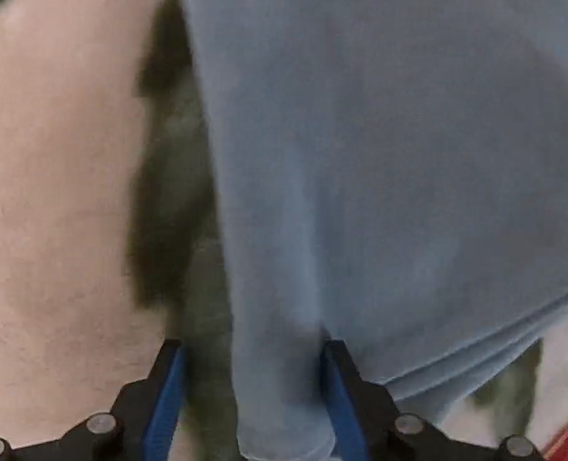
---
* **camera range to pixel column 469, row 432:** 142 mm
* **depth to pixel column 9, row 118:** 104 mm
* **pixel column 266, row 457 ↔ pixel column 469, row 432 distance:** 100 mm
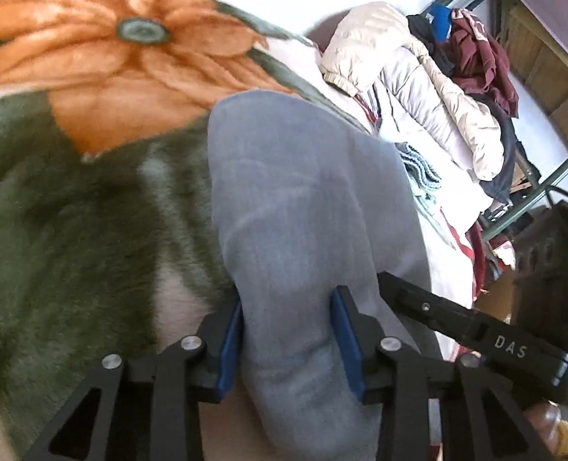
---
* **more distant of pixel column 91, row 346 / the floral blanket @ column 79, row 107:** the floral blanket @ column 79, row 107
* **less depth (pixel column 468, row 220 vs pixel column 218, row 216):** pixel column 218, row 216
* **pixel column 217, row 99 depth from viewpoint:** 216 mm
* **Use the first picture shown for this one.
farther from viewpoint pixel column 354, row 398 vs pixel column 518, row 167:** pixel column 518, row 167
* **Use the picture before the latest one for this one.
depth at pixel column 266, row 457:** 104 mm
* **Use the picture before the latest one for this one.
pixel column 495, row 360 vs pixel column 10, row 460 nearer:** pixel column 10, row 460
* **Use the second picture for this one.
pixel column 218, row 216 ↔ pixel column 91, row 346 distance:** 78 mm
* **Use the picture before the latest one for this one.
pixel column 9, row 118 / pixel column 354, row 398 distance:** 140 mm
